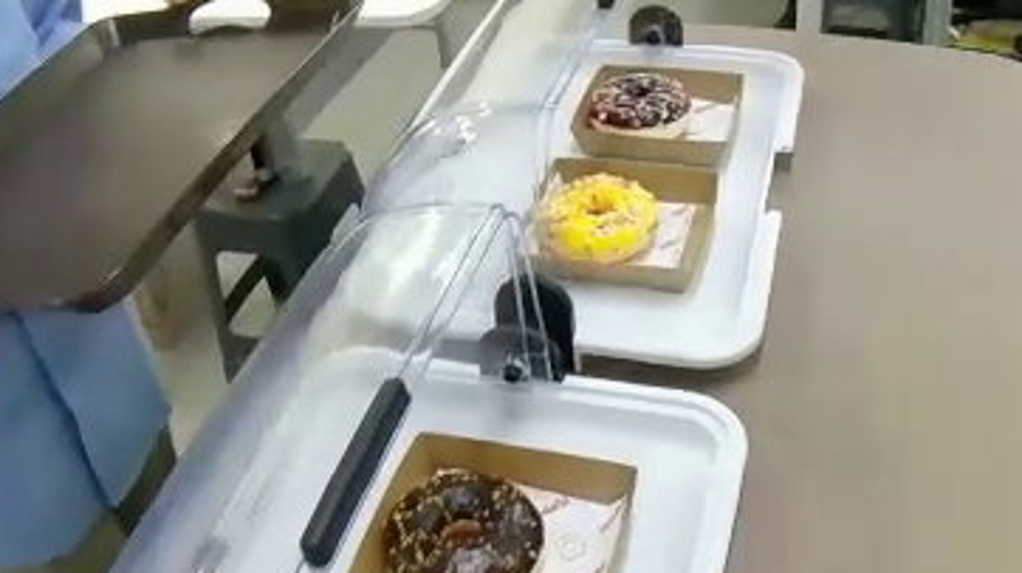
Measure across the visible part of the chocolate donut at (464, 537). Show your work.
True size ≈ 8.7 cm
Edges: (388, 524), (536, 561)
Size in the image = √((536 - 388)² + (561 - 524)²) = 153 px
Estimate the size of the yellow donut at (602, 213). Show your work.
True size ≈ 8.7 cm
Edges: (543, 218), (656, 218)
Size in the image = 656 - 543 = 113 px
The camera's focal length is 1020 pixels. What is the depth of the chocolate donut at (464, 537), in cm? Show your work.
Distance from the camera = focal length · true size / size in the image = 1020 · 8.7 / 153 = 58.0 cm
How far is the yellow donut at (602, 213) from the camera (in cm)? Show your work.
Distance from the camera = focal length · true size / size in the image = 1020 · 8.7 / 113 = 78.5 cm
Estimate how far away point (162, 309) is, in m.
2.108
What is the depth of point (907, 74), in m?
1.001
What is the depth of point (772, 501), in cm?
62.2
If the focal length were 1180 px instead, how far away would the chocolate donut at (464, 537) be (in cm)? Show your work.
Distance from the camera = focal length · true size / size in the image = 1180 · 8.7 / 153 = 67.1 cm
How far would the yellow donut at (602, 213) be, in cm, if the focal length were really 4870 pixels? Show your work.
Distance from the camera = focal length · true size / size in the image = 4870 · 8.7 / 113 = 374.9 cm
